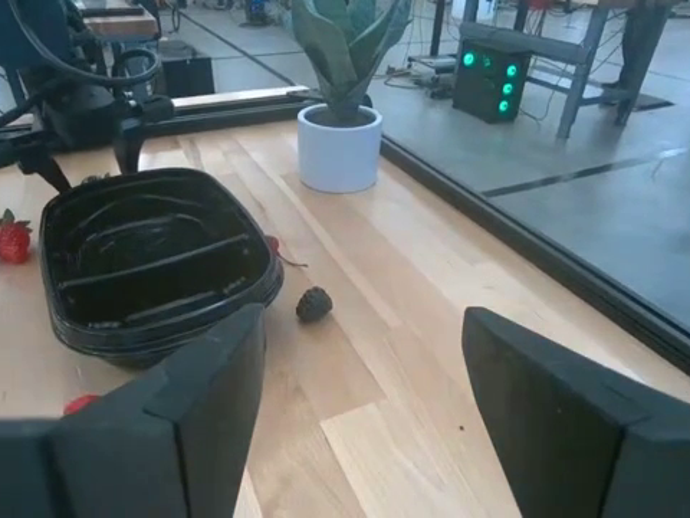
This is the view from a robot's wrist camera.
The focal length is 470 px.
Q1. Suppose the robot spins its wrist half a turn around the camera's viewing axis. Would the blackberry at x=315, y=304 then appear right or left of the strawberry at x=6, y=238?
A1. left

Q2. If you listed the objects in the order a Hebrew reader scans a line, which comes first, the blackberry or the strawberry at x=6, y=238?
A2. the blackberry

